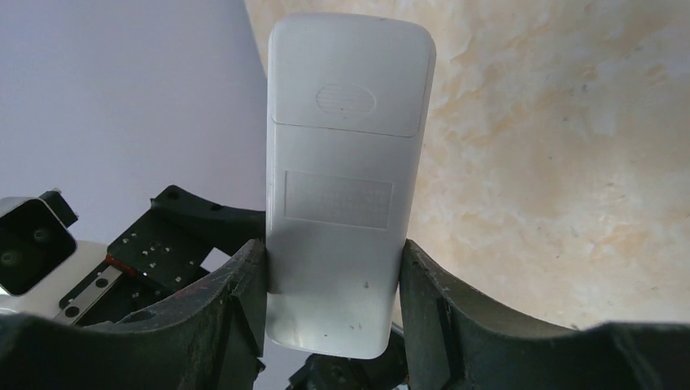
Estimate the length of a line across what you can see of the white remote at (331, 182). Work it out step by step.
Real size: about 5.2 cm
Edges: (266, 172), (413, 195)
Size in the image = sqrt((413 - 266)^2 + (195 - 172)^2) = 149 px
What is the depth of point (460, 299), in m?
0.083
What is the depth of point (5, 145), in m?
0.530
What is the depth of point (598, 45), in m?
0.176
